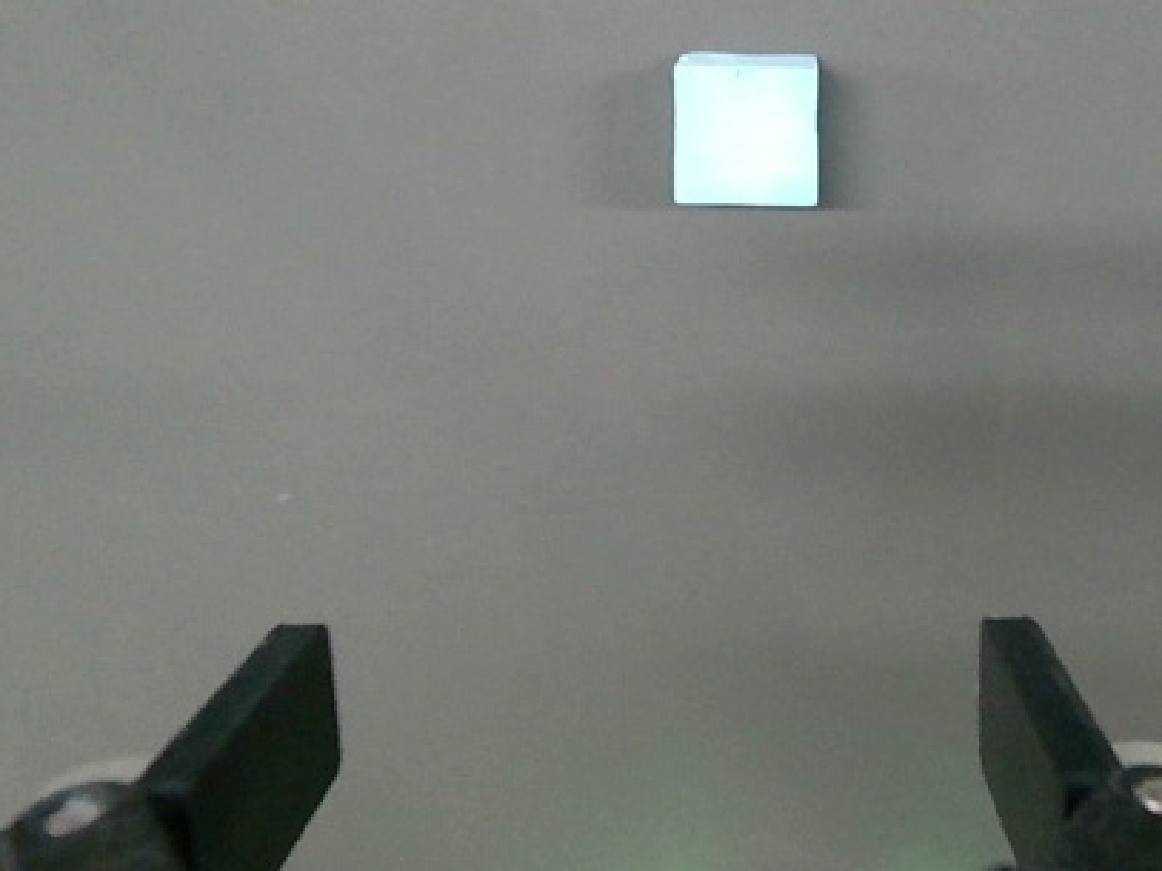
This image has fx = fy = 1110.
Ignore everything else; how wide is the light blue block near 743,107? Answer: About 6.2 cm, judging by the image.
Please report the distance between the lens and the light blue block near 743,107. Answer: Roughly 47.7 cm from the viewpoint.
